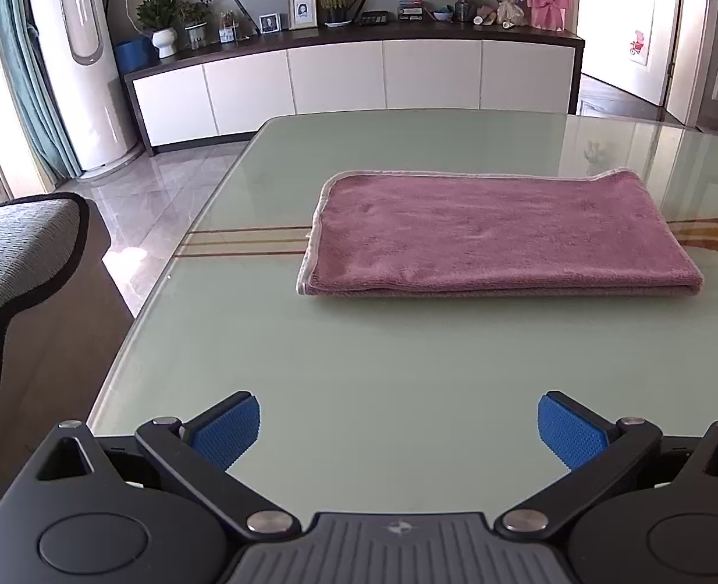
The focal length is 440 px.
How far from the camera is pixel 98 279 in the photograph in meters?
0.774

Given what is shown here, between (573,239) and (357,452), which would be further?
(573,239)

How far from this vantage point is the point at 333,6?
1.656 metres

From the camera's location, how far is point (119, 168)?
2.044 m

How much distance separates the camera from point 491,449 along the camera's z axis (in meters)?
0.237

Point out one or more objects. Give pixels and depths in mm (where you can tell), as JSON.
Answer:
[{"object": "pink towel", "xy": [489, 236], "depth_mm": 356}, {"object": "white TV cabinet", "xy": [355, 76], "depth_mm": 1624}, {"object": "glass table", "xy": [395, 356]}]

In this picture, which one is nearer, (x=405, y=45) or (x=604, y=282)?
(x=604, y=282)

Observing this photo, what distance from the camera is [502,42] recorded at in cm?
140.4

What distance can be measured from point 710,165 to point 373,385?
605 mm

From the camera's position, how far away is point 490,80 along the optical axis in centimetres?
152.4

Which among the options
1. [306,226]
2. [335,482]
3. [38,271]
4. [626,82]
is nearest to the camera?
[335,482]

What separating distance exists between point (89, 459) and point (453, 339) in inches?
10.35

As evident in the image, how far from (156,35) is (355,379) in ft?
7.397

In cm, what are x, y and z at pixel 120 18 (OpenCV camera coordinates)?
(-136.5, -149.4, 178.6)

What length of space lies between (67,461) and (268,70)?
1.892 metres

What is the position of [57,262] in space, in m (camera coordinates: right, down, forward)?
(-0.524, -0.048, 0.620)

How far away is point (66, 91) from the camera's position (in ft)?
5.735

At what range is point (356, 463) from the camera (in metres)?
0.242
